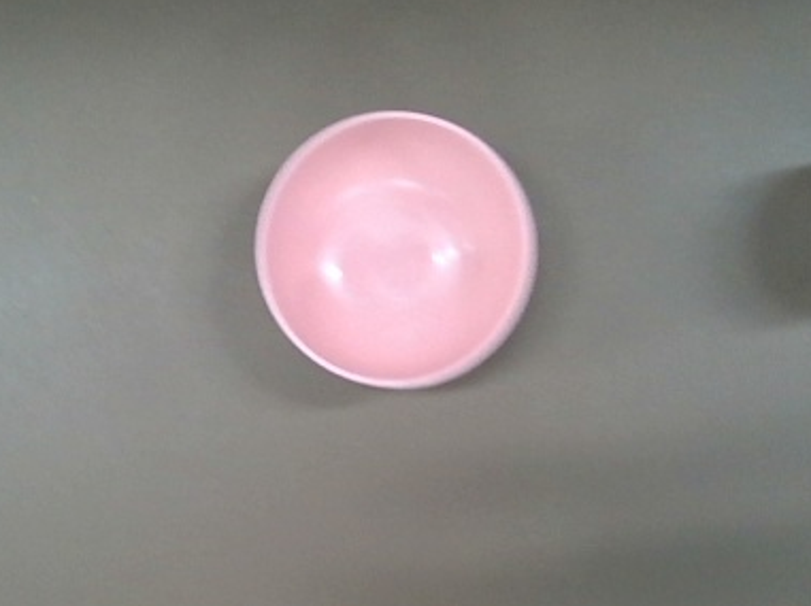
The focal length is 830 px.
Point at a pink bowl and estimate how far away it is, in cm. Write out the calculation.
Position in the image: (399, 239)
Endpoints: (256, 250), (535, 250)
Apparent size = 535 - 256 = 279 px
Physical size ≈ 13.9 cm
Depth = focal length × physical size / apparent size = 830 × 13.9 / 279 = 41.4 cm
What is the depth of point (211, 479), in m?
0.475
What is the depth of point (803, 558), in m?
0.458
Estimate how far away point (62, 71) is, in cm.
46.9
